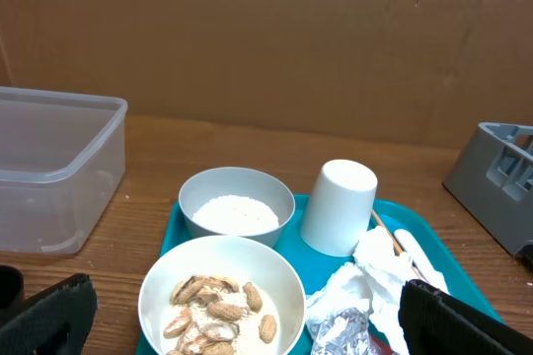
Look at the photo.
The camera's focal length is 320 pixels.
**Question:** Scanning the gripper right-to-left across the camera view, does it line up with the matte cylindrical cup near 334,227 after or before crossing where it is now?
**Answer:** Before.

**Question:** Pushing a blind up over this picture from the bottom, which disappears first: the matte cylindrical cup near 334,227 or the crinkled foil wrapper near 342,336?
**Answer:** The crinkled foil wrapper.

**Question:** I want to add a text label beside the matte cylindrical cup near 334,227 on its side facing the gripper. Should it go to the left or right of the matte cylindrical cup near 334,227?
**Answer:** Left.

